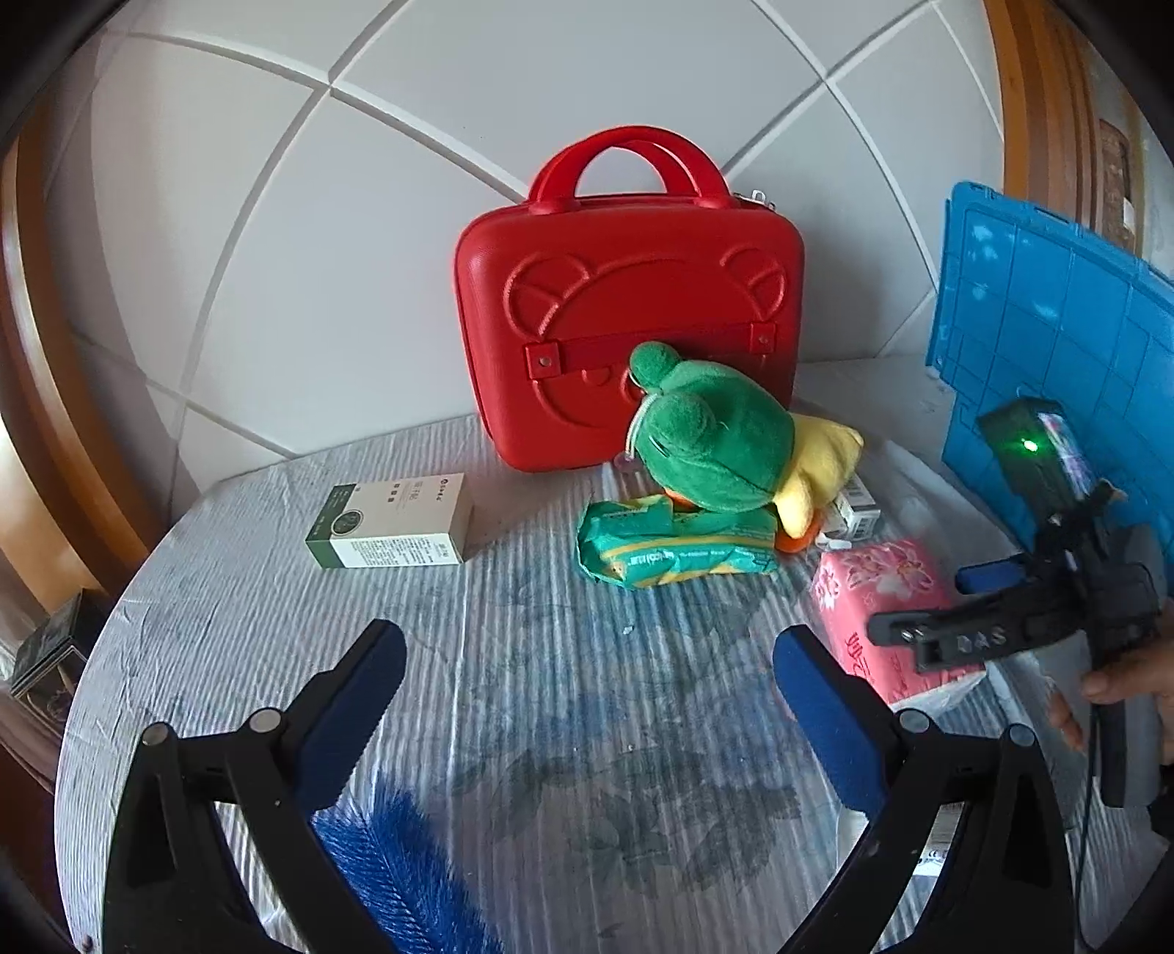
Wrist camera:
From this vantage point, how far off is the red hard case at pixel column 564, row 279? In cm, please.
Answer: 29.2 cm
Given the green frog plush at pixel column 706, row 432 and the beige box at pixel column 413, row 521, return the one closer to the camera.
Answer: the green frog plush
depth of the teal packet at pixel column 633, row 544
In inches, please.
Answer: 11.5 in
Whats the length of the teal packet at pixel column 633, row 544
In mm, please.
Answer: 141 mm
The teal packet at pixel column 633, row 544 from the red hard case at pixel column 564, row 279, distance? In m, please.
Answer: 0.189 m
